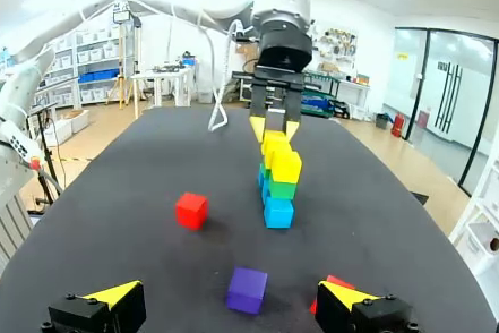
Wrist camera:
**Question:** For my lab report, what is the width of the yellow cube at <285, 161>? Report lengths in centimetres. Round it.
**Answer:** My estimate is 4cm.

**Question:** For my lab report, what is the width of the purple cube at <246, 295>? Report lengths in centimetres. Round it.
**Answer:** My estimate is 3cm.

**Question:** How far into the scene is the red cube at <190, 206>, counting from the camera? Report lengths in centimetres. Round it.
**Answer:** Looks like 28cm.

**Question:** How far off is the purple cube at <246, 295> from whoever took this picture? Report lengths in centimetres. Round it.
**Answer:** About 19cm.

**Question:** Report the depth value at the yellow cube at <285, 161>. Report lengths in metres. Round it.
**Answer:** About 0.27m from the camera.

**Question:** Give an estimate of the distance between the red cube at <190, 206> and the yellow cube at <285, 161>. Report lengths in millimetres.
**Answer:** Estimated: 124mm.

